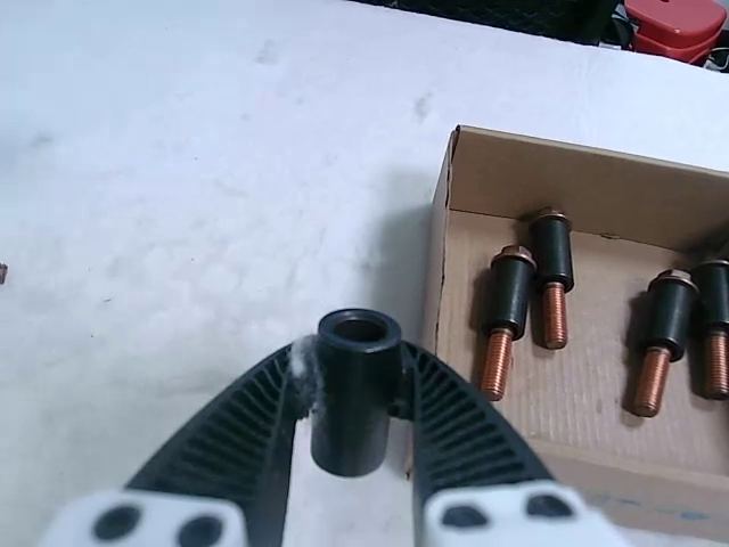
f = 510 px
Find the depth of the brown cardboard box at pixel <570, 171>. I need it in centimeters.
23.9 centimeters or so.

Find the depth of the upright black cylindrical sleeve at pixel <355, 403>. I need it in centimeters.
11.9 centimeters or so.

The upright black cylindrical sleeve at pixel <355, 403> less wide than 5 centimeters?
yep

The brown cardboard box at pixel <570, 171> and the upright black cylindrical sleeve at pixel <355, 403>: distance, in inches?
Best guess: 6.8 inches.

